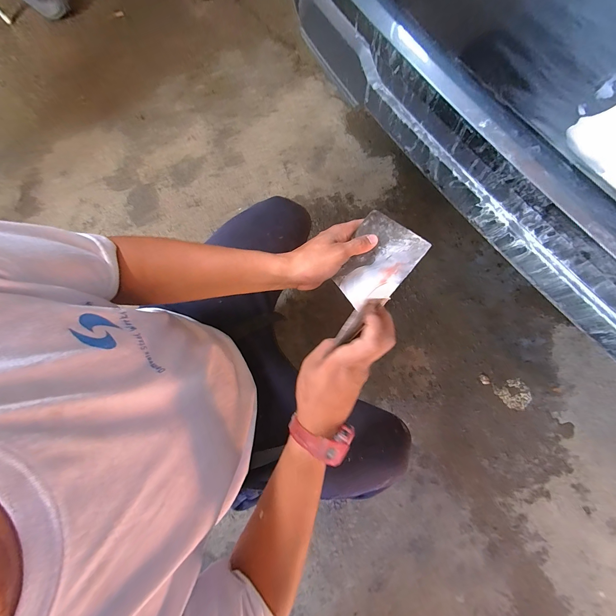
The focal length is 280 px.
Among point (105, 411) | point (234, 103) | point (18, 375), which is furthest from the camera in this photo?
point (234, 103)

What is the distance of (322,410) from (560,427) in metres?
0.890

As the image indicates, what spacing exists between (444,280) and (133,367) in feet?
2.971

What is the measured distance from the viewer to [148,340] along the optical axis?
316 mm

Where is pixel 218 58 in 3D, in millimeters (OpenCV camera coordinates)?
(-360, -1001, 1141)

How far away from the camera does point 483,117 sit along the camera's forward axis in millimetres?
359

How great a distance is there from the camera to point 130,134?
105.2cm

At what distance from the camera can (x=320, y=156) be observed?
1037mm

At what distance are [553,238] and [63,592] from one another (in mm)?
576

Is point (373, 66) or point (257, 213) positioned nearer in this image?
point (373, 66)

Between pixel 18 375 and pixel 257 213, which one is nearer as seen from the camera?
pixel 18 375

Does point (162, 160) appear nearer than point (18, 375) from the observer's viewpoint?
No

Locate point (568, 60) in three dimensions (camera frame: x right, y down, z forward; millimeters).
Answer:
(230, -219, 252)

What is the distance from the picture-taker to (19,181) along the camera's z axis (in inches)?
40.19

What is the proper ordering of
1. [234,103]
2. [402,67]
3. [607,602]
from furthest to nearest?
[234,103]
[607,602]
[402,67]

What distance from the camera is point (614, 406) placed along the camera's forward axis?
82.6cm

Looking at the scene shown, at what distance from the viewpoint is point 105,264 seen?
327mm

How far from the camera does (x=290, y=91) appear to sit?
3.607 ft

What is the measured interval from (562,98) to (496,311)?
0.755 m

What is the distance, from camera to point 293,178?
3.313ft

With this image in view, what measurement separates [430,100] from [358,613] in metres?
1.134

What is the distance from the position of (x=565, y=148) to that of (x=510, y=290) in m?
0.733

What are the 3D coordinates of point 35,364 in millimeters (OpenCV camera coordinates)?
(-188, 39, 196)
